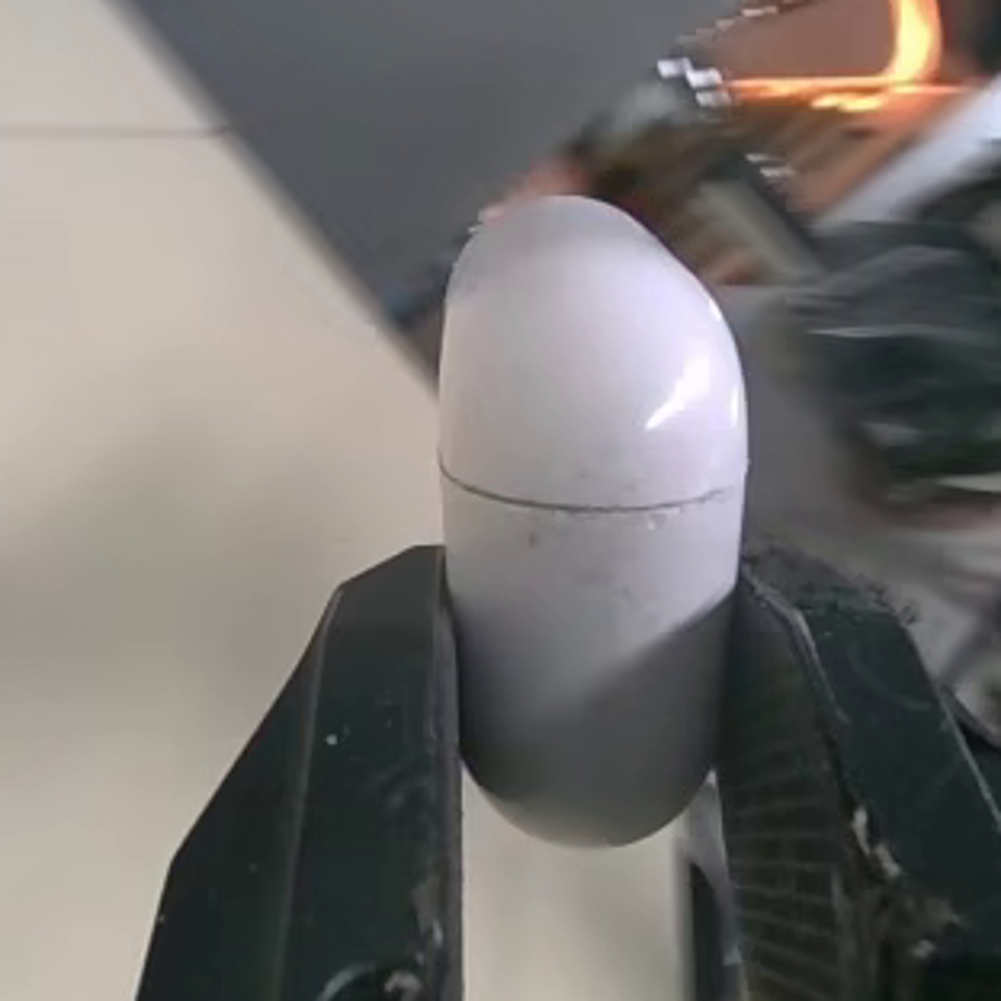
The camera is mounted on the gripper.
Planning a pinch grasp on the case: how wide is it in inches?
0.8 inches
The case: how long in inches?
1.7 inches
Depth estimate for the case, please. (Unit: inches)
3.1 inches
